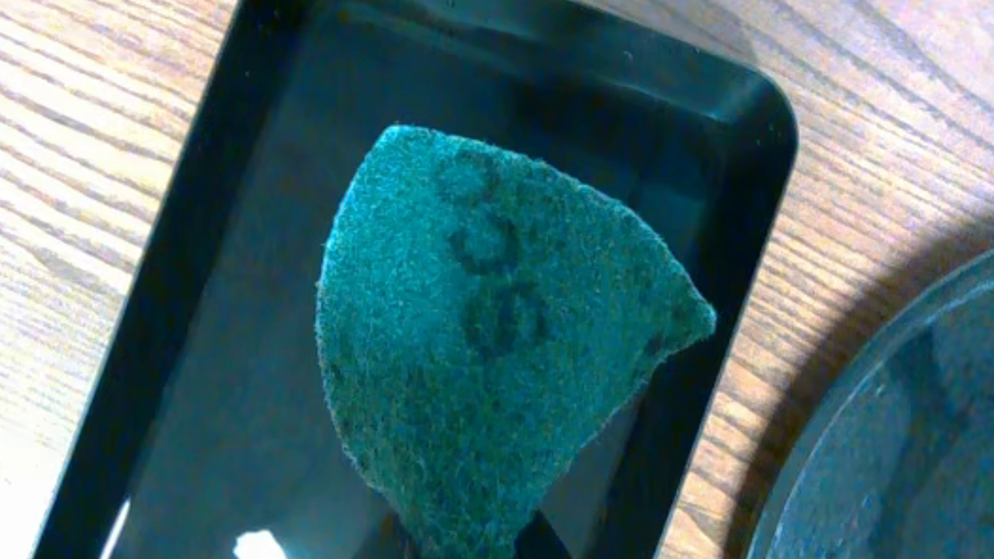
| width (the green sponge) (millimeters) | 42 |
| farther from lens, the green sponge or the small rectangular black tray | small rectangular black tray |
